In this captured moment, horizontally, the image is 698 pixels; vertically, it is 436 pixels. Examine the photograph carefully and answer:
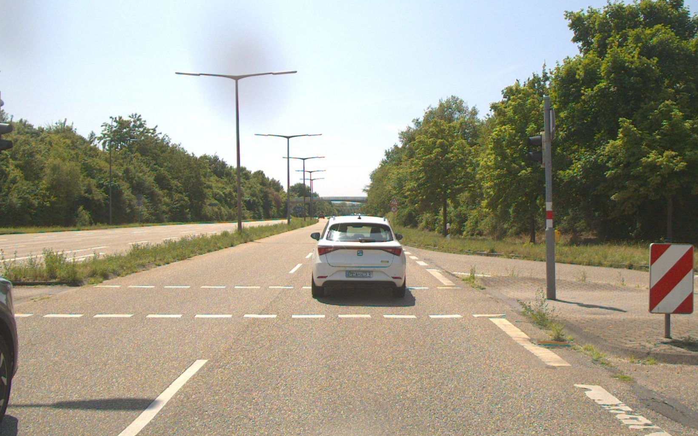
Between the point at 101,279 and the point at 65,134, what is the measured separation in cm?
6994

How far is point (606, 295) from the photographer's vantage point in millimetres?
12845

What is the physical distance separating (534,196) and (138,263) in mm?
22086

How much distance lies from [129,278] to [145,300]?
12.9 ft

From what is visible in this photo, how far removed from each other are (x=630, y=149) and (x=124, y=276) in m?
20.7

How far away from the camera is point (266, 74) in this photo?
39112mm

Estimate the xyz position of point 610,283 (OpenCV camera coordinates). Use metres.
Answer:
(5.52, 1.31, 14.38)

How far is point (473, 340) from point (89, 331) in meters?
4.80

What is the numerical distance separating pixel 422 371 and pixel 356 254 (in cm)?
485

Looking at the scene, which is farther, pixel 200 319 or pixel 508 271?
pixel 508 271

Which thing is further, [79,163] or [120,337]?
[79,163]

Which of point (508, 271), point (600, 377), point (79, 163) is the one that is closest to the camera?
point (600, 377)

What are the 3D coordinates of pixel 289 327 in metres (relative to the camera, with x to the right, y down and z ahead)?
(-0.79, 1.40, 9.31)

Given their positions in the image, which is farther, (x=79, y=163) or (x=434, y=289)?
(x=79, y=163)

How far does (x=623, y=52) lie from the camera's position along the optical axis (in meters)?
30.5

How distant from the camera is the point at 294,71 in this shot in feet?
128

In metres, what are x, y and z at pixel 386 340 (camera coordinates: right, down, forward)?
(0.46, 1.42, 8.41)

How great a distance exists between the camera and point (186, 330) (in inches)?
349

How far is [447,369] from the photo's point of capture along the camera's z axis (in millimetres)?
6842

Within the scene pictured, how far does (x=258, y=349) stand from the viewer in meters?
7.71

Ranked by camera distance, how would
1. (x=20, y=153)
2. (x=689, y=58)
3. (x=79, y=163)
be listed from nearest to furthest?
(x=689, y=58) < (x=20, y=153) < (x=79, y=163)

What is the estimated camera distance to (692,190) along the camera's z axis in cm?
2733

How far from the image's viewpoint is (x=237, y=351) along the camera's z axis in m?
7.69
